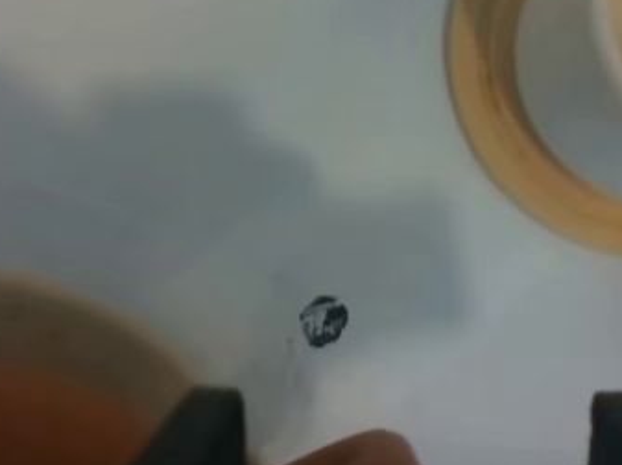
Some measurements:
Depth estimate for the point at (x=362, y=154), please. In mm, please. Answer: Around 202 mm
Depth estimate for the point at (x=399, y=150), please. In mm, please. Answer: Around 203 mm
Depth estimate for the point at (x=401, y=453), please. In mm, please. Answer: Around 196 mm
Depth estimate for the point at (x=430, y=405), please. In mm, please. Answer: Around 199 mm
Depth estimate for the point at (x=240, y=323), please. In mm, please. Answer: Around 195 mm
